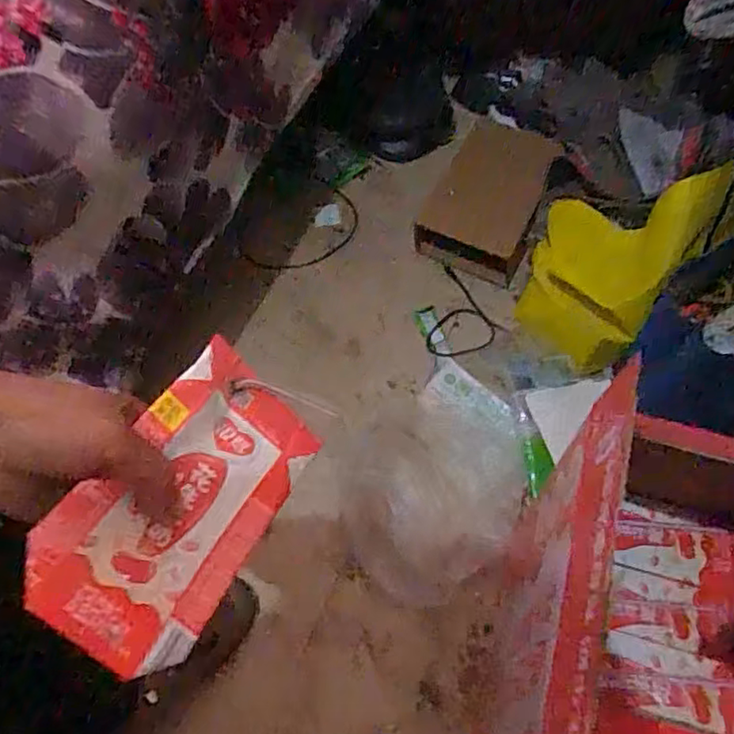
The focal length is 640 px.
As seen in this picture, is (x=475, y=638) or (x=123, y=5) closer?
(x=123, y=5)

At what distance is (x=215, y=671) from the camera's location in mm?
614

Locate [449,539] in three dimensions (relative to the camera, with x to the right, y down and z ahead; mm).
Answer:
(84, 175, 648)

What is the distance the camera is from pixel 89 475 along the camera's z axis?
11.11 inches

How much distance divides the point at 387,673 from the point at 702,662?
32.0cm

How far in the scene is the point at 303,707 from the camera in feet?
1.985

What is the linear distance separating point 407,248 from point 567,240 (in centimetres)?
20.8

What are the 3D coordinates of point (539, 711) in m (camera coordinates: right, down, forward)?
(0.156, 0.312, 0.577)

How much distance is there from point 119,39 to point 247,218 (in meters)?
0.362

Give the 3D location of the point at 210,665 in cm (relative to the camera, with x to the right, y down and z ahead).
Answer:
(-15.0, 28.5, 61.5)

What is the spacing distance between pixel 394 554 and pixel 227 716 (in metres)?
0.213

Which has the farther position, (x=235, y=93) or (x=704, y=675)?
(x=235, y=93)

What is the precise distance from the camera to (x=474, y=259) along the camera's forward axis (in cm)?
82.4

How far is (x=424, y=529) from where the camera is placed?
655 millimetres

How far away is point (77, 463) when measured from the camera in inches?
10.93

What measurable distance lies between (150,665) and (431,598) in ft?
1.328

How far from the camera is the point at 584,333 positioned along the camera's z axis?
0.698 meters

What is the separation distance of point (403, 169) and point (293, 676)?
65.7 centimetres

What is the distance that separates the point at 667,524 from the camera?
455 millimetres

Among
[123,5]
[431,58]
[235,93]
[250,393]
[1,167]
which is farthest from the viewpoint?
[431,58]

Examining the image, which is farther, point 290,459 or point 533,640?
point 533,640

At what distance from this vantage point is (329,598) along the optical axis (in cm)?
64.7

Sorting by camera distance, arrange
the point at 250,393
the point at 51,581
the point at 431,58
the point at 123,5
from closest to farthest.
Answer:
the point at 51,581 → the point at 250,393 → the point at 123,5 → the point at 431,58
